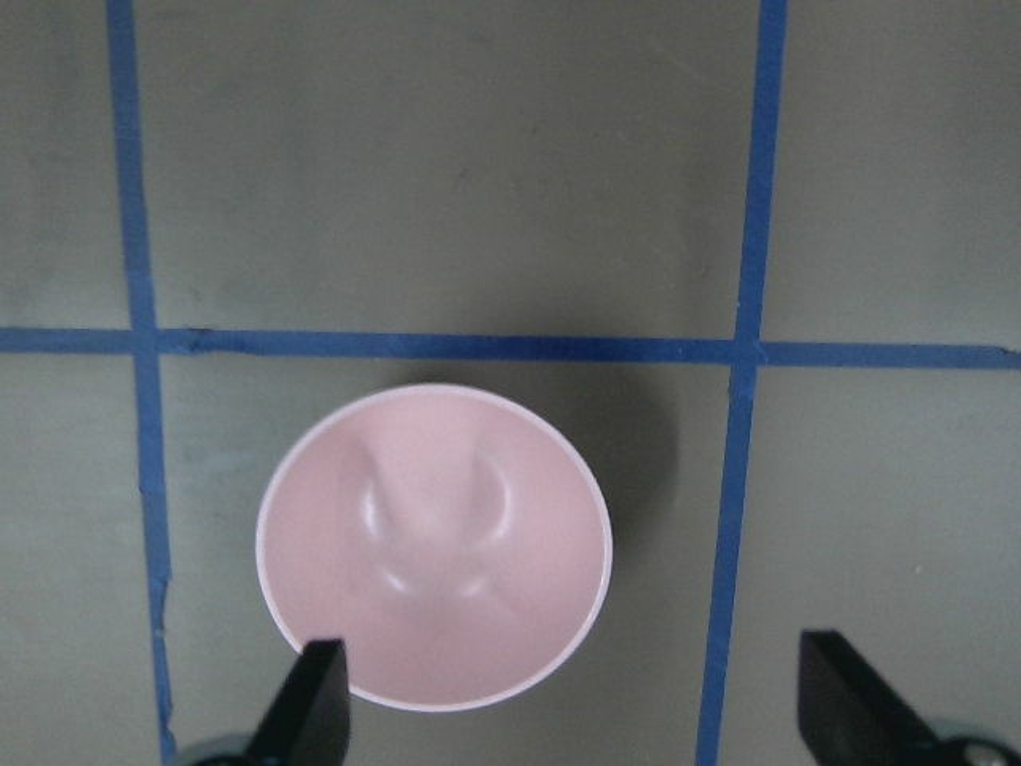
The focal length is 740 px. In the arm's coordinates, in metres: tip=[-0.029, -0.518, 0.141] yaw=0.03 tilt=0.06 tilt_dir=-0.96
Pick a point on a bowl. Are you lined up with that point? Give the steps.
Bowl: pixel (434, 551)
Where the gripper would land: (537, 487)
Gap right in the image ≈ -0.042 m
Gap up in the image ≈ -0.032 m
Image right, in the arm's axes = (cos(yaw), sin(yaw)) = (cos(0.03), sin(0.03)) = (1.000, 0.030)
Image up, in the arm's axes = (-sin(yaw), cos(yaw)) = (-0.030, 1.000)
Move = gap right × image right + gap up × image up = -0.042 × (1.000, 0.030) + (-0.032) × (-0.030, 1.000) = (-0.041, -0.033) m
New position = tip + move = (-0.029, -0.518) + (-0.041, -0.033) = (-0.070, -0.551) m
Distance to move = √((-0.041)² + (-0.033)²) = 0.053 m
Lined up (within 0.02 m)? 0.053 ≥ 0.02, so no
